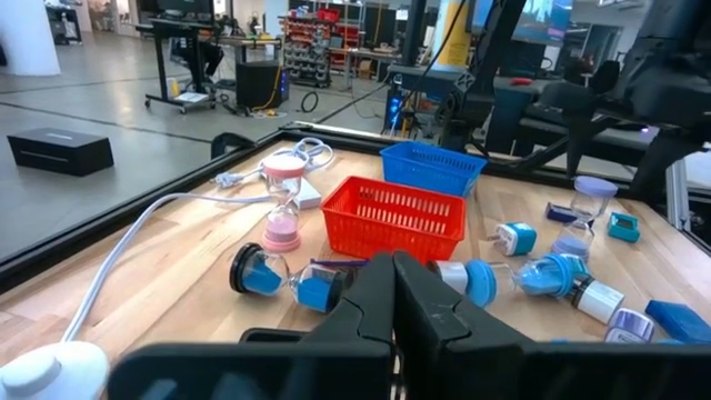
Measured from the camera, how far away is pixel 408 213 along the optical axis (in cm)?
45.9

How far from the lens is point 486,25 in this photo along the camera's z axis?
0.600 m

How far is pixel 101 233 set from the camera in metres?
0.385

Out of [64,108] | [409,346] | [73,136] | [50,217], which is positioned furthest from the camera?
[64,108]

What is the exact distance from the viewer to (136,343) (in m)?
0.270

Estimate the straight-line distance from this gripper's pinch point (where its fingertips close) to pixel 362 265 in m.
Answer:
0.263

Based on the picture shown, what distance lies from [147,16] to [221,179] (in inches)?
165.60

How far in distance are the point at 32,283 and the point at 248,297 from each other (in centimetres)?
18.7

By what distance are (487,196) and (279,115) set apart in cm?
416.5

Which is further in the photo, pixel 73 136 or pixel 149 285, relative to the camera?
pixel 73 136

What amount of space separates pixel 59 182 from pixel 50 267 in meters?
2.630

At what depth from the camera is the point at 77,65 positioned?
519.8 cm

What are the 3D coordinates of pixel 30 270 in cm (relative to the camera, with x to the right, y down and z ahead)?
(-29.5, 6.0, 32.0)

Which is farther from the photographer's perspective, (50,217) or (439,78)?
(50,217)

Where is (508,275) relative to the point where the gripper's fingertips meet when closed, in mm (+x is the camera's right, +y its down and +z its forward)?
(133, 49, 233)

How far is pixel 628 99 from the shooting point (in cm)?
36.3

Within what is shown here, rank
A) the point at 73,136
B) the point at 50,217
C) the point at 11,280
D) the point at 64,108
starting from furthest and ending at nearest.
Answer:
the point at 64,108 → the point at 73,136 → the point at 50,217 → the point at 11,280

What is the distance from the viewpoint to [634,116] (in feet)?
1.203

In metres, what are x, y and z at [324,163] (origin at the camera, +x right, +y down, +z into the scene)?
(-0.059, -0.068, 0.625)

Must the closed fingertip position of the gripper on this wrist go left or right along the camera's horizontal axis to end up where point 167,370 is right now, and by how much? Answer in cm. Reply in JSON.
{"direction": "left", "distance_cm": 2.9}

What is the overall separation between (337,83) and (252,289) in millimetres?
6070

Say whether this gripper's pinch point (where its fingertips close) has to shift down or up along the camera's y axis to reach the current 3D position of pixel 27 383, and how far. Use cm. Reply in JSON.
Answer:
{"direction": "down", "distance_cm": 8.5}

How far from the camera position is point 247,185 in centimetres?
55.4

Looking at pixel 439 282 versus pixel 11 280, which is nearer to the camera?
pixel 439 282

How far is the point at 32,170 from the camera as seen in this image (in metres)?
2.461

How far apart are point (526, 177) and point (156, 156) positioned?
2.991 metres

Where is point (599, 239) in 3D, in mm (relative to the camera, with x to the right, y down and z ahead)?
(341, 51, 506)
